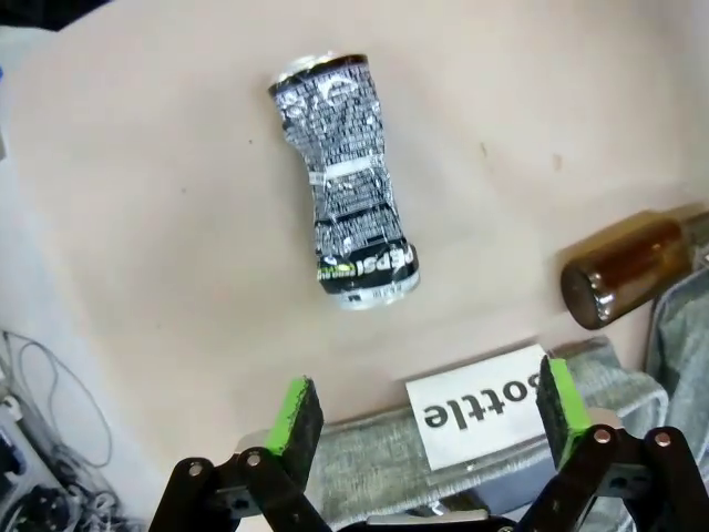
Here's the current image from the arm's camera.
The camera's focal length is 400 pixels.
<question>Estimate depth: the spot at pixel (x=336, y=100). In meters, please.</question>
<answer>0.178m</answer>
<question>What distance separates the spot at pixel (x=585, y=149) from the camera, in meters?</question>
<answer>0.250m</answer>
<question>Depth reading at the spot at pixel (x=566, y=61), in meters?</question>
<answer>0.229m</answer>
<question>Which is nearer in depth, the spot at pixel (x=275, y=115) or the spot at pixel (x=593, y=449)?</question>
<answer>the spot at pixel (x=593, y=449)</answer>
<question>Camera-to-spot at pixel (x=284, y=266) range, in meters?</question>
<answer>0.254m</answer>
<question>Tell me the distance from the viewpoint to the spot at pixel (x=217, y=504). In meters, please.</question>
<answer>0.092m</answer>
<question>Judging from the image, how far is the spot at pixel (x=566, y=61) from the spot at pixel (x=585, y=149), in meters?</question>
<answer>0.066m</answer>
